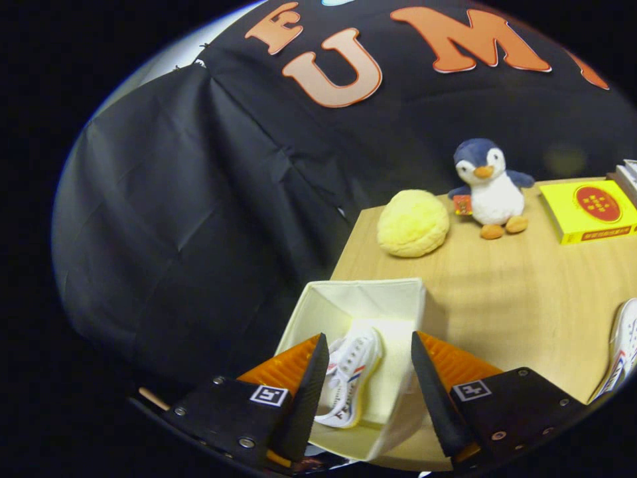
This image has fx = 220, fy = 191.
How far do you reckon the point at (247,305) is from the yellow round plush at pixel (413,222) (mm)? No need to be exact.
My estimate is 688 mm.

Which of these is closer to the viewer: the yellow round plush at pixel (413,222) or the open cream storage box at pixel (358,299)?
The open cream storage box is nearer.

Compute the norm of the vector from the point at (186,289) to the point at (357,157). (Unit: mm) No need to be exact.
I'd say 827 mm.

